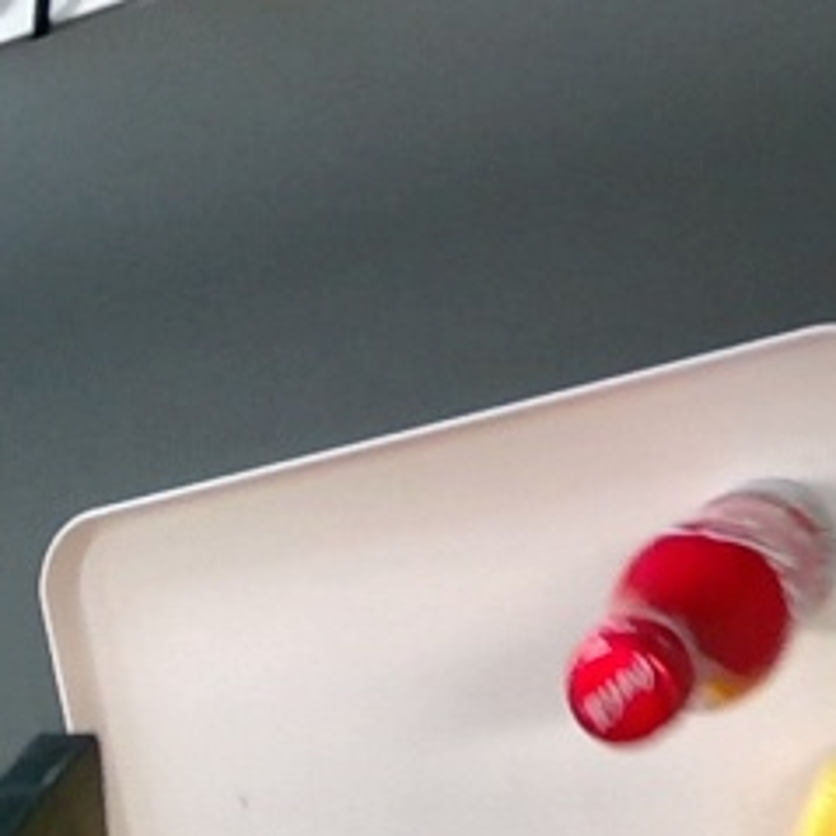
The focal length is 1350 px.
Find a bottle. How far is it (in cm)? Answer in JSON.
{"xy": [715, 592], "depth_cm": 37.4}
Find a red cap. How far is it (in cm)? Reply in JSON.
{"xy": [631, 680], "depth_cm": 34.5}
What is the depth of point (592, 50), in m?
0.504
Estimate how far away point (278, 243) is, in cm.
54.0
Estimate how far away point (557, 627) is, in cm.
50.0
